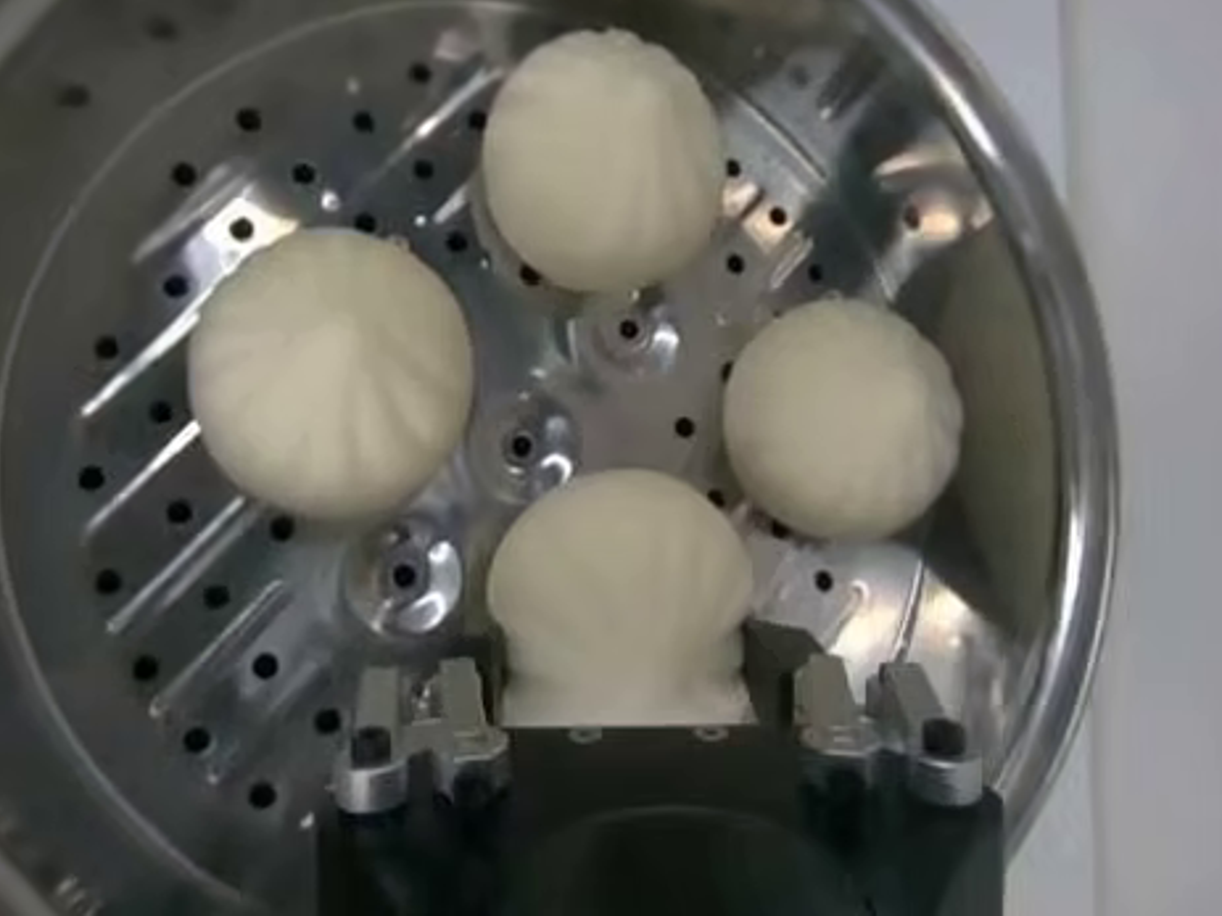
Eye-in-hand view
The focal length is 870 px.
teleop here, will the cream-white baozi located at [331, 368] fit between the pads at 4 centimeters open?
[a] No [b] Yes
[a]
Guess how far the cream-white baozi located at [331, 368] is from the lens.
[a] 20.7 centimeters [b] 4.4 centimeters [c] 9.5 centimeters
[a]
